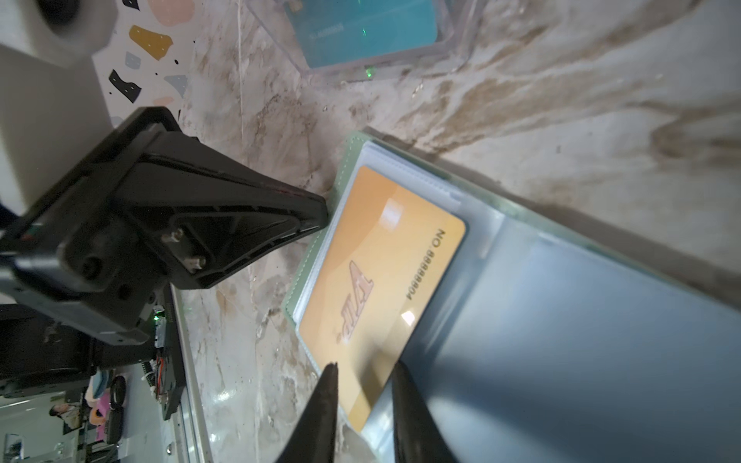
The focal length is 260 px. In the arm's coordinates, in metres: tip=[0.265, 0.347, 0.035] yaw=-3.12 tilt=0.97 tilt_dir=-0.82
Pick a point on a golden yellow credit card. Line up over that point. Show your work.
Golden yellow credit card: at (380, 273)
Where the gripper would land: (369, 374)
Offset right in the picture ≈ 0.008 m
Offset up in the picture ≈ 0.035 m
Picture right, in the arm's axes = (cos(yaw), sin(yaw)) = (cos(-3.12), sin(-3.12)) = (-1.000, -0.022)
Picture up, in the arm's axes = (-sin(yaw), cos(yaw)) = (0.022, -1.000)
Move = offset right × picture right + offset up × picture up = 0.008 × (-1.000, -0.022) + 0.035 × (0.022, -1.000) = (-0.007, -0.035) m
New position = tip + move = (0.265, 0.347) + (-0.007, -0.035) = (0.258, 0.312) m
Length of the move = √((-0.007)² + (-0.035)²) = 0.036 m
Lined up already (within 0.02 m)? 0.036 ≥ 0.02, so no
